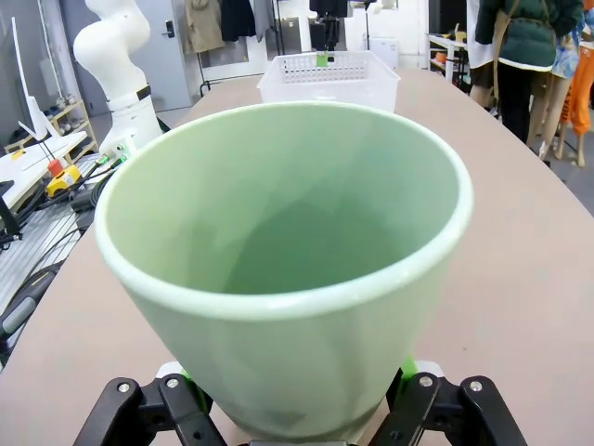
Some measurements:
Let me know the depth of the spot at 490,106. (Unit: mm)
about 2313 mm
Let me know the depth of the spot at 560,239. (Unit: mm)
about 262 mm
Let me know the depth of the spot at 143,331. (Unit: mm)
about 236 mm
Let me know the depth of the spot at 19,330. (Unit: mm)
about 393 mm
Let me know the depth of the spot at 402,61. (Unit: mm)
about 3528 mm
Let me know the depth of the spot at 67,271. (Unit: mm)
about 298 mm
